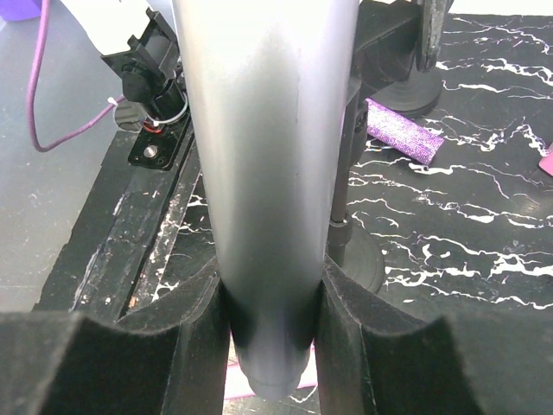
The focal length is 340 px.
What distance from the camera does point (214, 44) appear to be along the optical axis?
6.2 cm

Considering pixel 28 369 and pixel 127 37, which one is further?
pixel 127 37

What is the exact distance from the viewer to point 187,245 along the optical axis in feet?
1.410

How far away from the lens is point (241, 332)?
118 millimetres

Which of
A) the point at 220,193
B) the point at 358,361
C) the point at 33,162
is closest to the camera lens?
the point at 358,361

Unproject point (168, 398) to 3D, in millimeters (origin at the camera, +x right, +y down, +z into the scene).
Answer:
(-20, 34, 61)

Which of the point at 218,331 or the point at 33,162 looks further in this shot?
the point at 33,162

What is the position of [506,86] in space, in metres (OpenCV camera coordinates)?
(0.315, -0.170, 0.459)

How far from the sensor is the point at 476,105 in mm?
454

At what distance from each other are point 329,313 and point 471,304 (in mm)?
334

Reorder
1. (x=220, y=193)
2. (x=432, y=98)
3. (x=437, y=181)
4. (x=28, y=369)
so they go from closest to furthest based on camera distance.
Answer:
(x=28, y=369)
(x=220, y=193)
(x=437, y=181)
(x=432, y=98)

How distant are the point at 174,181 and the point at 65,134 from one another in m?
0.225

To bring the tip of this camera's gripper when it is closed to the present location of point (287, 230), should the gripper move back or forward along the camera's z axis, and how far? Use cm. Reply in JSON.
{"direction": "back", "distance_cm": 6.2}

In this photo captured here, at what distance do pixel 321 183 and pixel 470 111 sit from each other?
18.16 inches

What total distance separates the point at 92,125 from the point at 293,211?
1.857 ft

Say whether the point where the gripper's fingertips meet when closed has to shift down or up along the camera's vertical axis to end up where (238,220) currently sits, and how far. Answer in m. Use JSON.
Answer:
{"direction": "up", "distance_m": 0.017}

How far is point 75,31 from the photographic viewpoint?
652mm

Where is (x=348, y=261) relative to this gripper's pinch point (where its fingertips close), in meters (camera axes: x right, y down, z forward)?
(0.085, 0.039, 0.245)

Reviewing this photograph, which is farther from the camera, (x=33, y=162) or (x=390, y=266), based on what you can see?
(x=33, y=162)

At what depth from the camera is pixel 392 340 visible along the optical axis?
4.4cm

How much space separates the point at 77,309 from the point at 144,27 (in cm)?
35.1

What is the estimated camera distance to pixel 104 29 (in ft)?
1.192

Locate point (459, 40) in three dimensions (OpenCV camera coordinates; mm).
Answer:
(274, -256, 503)

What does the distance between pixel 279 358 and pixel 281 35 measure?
10.4 cm

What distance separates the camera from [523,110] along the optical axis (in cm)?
44.0

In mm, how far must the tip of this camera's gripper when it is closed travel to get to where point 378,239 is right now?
279

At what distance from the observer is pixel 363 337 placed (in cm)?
5.9
